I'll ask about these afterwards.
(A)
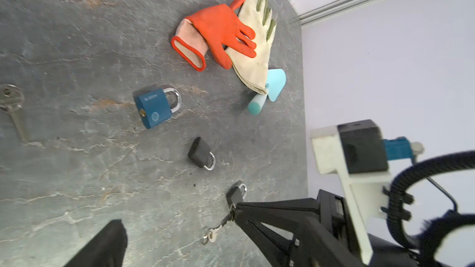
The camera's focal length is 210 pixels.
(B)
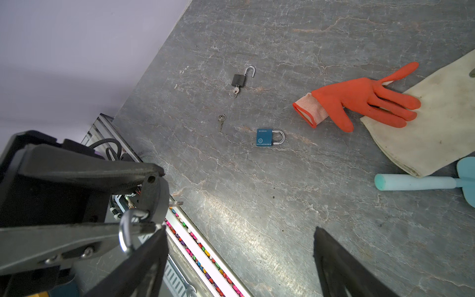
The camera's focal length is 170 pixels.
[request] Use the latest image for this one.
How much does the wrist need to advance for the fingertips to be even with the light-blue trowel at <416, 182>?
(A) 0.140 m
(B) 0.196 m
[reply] (A) 0.140 m
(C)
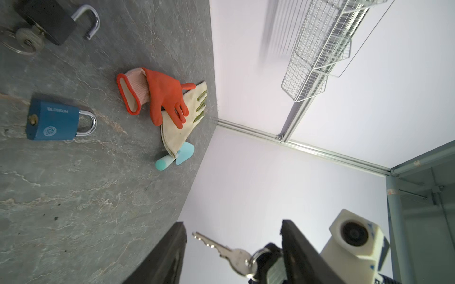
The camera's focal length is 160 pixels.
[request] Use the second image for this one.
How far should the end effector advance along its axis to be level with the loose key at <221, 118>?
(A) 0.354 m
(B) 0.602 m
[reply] (A) 0.354 m
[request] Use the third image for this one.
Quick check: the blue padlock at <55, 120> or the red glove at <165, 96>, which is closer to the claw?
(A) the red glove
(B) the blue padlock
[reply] (B) the blue padlock
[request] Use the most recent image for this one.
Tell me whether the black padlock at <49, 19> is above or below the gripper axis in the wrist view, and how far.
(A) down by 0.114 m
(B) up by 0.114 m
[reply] (B) up by 0.114 m
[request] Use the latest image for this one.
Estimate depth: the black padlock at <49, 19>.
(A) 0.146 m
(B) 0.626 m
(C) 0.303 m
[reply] (A) 0.146 m
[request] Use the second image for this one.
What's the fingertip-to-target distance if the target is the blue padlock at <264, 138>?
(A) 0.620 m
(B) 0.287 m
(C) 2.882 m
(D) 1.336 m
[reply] (B) 0.287 m
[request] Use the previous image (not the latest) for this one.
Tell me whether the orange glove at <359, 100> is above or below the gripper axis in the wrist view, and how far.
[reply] Up by 0.014 m
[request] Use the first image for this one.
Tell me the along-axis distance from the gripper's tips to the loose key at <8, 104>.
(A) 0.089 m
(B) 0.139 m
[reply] (A) 0.089 m
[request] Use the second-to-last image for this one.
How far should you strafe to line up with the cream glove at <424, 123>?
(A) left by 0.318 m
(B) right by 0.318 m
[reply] (B) right by 0.318 m
